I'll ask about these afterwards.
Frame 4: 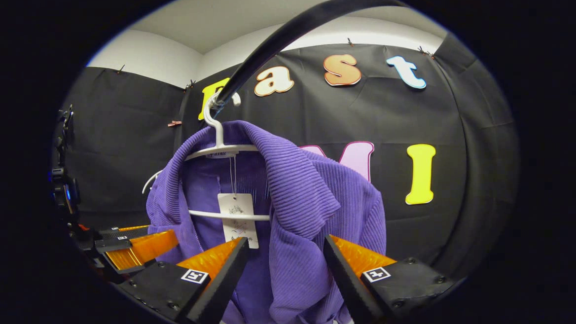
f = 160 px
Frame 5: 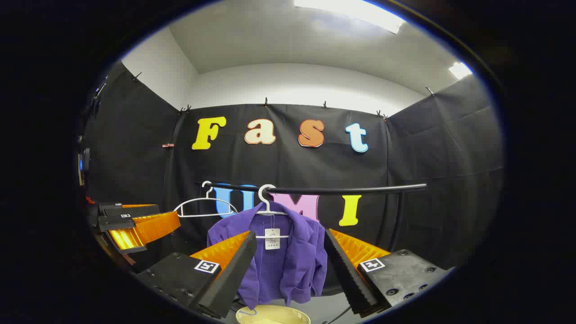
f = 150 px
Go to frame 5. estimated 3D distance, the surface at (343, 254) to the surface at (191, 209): 112cm
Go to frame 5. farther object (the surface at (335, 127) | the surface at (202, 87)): the surface at (202, 87)
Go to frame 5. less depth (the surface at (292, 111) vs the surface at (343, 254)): the surface at (343, 254)
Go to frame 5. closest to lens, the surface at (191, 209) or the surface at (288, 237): the surface at (288, 237)
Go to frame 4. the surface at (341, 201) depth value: 15cm
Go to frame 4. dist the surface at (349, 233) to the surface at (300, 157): 10cm
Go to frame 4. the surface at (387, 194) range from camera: 52cm
